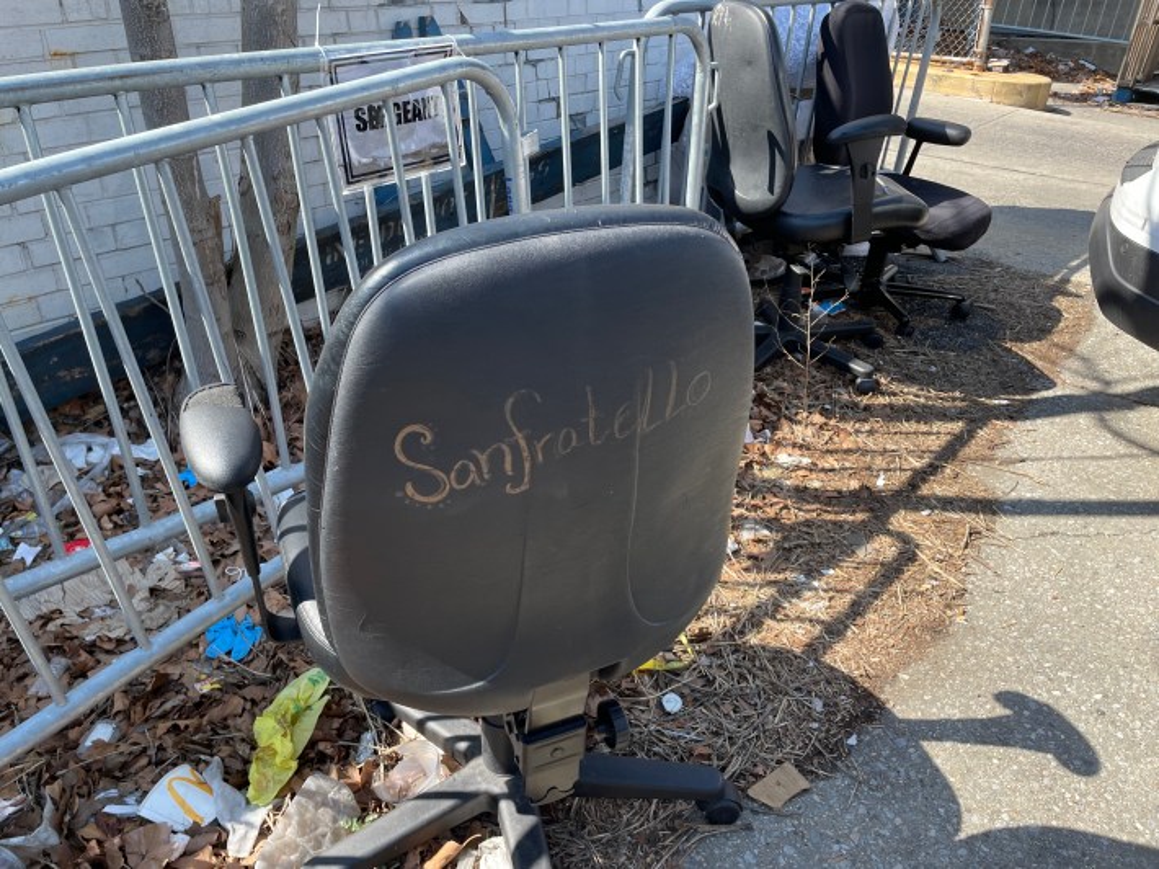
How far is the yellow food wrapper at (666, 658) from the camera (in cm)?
230.3
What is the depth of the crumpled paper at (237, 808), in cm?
192.8
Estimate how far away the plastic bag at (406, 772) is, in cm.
200.7
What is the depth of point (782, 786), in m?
1.988
